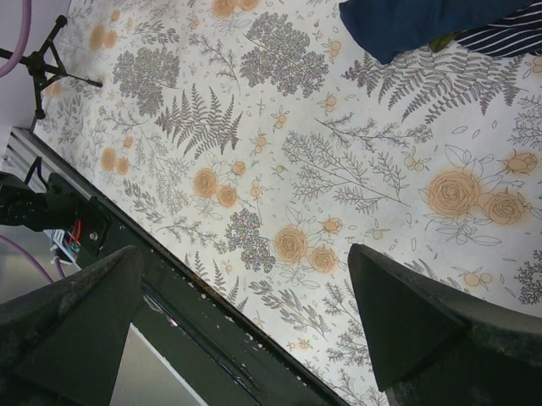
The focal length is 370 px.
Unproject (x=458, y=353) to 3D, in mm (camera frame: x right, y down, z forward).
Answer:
(37, 30, 75)

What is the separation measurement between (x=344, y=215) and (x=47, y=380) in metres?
0.338

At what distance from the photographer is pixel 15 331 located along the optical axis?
0.066 meters

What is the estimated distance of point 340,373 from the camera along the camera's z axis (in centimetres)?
38.5

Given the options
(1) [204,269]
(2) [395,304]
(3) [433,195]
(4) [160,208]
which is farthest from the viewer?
(4) [160,208]

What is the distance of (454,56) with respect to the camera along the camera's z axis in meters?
0.344

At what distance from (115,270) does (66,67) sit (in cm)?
70.0

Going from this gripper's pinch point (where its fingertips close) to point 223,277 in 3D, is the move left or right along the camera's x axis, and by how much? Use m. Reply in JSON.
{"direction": "left", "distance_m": 0.051}

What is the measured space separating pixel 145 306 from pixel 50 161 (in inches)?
14.31

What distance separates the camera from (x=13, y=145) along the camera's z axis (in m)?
0.760

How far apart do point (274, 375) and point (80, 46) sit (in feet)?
2.093

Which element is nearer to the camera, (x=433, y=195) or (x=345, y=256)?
(x=433, y=195)

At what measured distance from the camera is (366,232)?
1.238 ft

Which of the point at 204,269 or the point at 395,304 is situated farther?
the point at 204,269

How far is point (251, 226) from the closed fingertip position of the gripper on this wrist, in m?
0.299

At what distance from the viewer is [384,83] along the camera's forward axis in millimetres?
374

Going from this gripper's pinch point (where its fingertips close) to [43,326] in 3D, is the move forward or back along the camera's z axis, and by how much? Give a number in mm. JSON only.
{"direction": "back", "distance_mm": 74}

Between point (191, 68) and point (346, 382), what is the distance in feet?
1.432

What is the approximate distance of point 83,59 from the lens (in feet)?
2.089

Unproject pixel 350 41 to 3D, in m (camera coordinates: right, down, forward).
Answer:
(0.083, -0.170, 0.392)

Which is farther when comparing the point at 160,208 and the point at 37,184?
the point at 37,184

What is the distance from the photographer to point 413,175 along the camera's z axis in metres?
0.357

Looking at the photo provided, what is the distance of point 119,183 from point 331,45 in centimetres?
37.9

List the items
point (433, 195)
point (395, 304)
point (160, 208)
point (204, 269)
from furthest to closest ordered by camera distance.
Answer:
point (160, 208) → point (204, 269) → point (433, 195) → point (395, 304)

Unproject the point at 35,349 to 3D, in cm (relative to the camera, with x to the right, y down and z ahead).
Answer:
(-4.9, 3.0, 7.2)

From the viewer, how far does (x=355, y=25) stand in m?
0.351

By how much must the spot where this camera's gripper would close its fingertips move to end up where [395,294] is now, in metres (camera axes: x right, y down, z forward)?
(0.046, 0.006, -0.044)
